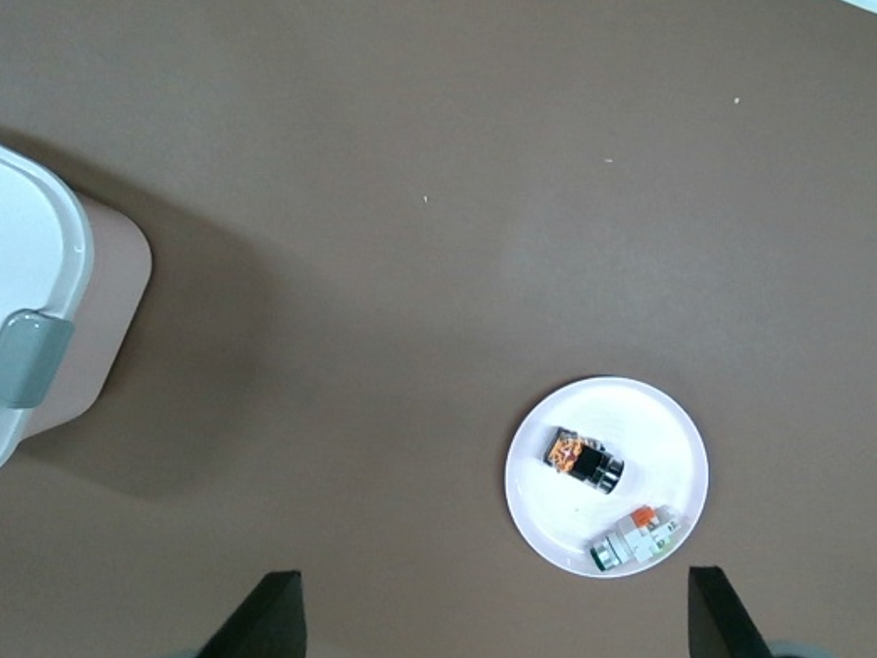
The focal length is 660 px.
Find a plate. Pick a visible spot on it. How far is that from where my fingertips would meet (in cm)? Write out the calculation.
Where the fingertips would meet: at (495, 581), depth ≈ 16.4 cm
Plate: at (641, 426), depth ≈ 60.0 cm
Ahead = object depth - fingertip depth = 60.0 - 16.4 = 43.6 cm
Right of the fingertips ≈ 10.5 cm
Down from the fingertips ≈ 1.6 cm
Distance = √(ahead² + right² + down²) = √(43.6² + 10.5² + 1.6²) = 44.9 cm
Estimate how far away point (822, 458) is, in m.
0.614
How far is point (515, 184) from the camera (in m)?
0.587
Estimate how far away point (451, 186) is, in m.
0.585
